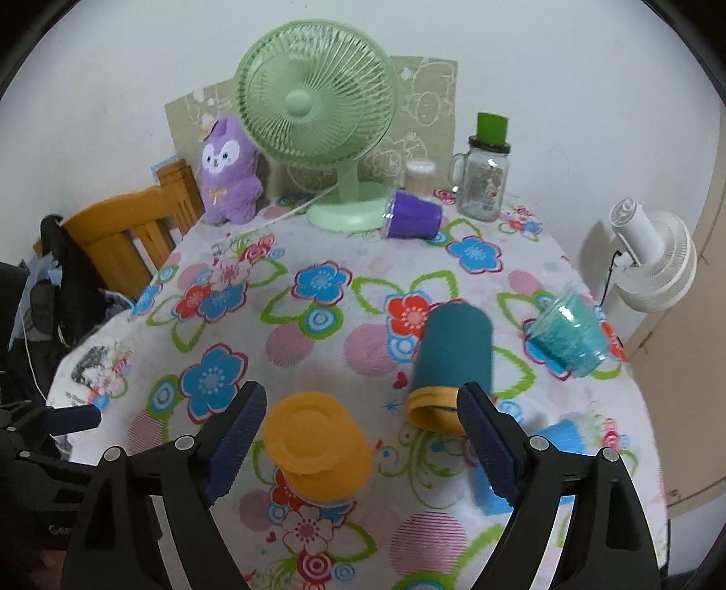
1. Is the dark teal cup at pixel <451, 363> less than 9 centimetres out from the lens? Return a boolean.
false
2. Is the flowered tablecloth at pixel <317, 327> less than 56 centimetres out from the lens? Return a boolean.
true
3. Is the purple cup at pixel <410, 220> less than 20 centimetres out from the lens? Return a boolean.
false
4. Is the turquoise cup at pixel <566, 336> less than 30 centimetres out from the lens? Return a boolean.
true
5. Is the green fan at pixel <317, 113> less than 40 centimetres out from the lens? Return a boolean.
true
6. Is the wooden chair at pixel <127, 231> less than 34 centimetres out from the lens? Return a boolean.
false
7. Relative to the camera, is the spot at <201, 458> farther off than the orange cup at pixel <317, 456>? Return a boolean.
false
